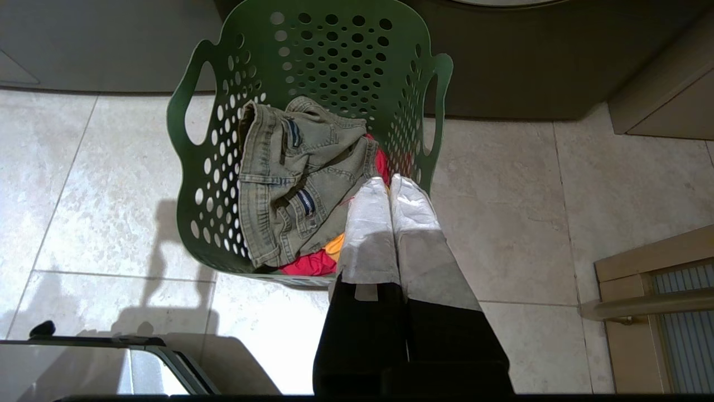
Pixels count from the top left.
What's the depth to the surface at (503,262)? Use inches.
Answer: 26.9 inches
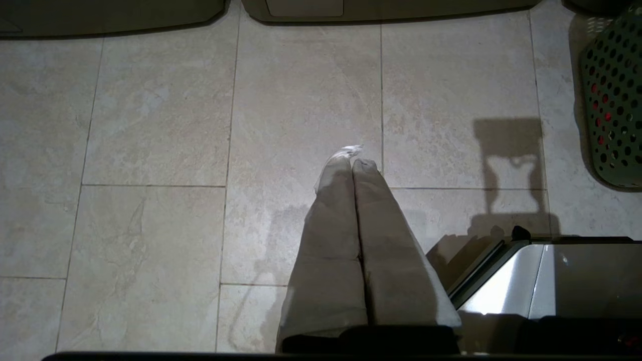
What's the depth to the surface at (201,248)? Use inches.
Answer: 27.0 inches
